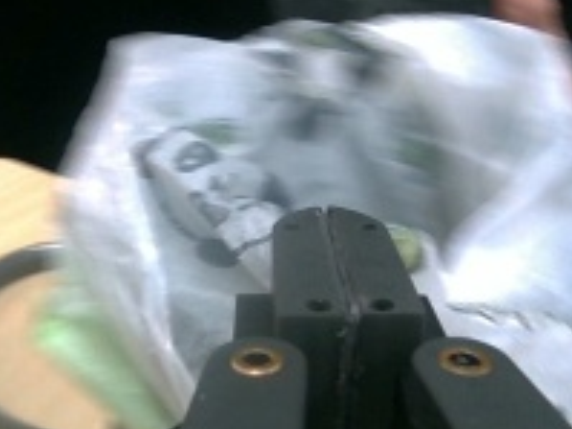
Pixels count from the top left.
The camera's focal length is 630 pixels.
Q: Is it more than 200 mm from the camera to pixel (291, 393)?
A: no
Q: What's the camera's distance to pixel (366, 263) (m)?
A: 0.095 m
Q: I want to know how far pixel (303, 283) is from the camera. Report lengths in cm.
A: 8.9 cm
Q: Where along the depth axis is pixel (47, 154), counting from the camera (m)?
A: 1.539 m
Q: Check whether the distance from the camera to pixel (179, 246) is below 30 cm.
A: yes
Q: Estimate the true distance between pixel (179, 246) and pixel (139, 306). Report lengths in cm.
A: 1.7 cm
